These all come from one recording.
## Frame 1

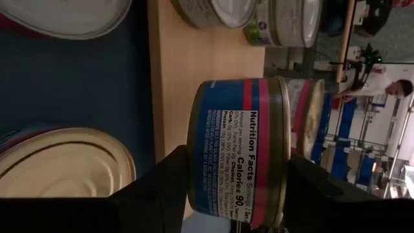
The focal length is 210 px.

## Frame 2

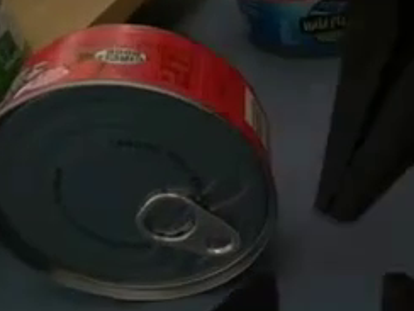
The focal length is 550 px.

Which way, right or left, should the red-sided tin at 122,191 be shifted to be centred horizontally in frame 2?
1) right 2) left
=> 1)
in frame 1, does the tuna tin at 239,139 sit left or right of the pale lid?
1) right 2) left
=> 1)
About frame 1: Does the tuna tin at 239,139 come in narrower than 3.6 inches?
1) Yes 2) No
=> 1)
